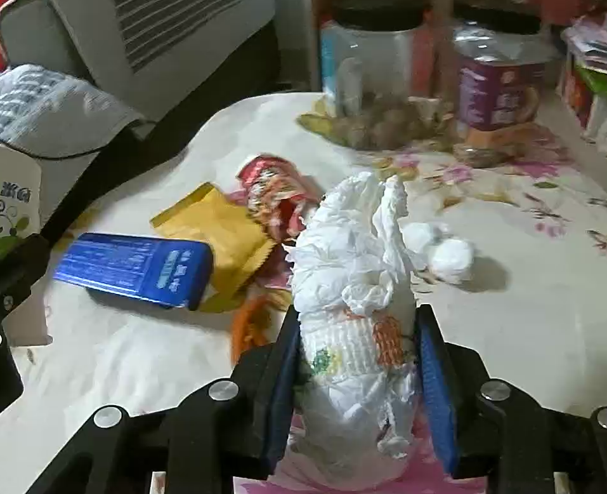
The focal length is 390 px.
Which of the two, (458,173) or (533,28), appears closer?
(533,28)

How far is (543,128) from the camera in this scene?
41.7 centimetres

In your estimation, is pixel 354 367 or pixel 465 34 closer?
pixel 354 367

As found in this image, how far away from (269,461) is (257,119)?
46.5cm

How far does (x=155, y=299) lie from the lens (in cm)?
26.6

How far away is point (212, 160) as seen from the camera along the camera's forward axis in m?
0.44

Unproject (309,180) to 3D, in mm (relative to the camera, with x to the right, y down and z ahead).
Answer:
(6, -66, 383)

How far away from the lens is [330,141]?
425 millimetres

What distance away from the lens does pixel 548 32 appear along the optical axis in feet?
2.99

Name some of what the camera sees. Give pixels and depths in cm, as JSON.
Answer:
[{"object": "floral tablecloth", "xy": [552, 315], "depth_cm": 24.6}, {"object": "rolled diaper", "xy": [356, 307], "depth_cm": 9.9}]

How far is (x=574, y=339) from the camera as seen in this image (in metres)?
0.23

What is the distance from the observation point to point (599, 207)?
1.013 feet

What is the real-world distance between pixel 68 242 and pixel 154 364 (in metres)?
0.21

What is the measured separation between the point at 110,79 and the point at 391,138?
0.45m

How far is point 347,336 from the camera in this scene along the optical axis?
0.325ft

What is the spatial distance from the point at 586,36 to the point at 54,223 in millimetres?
1084

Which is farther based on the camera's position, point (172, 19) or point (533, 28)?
point (172, 19)

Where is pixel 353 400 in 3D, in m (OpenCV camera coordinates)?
(0.012, 0.039, 0.093)
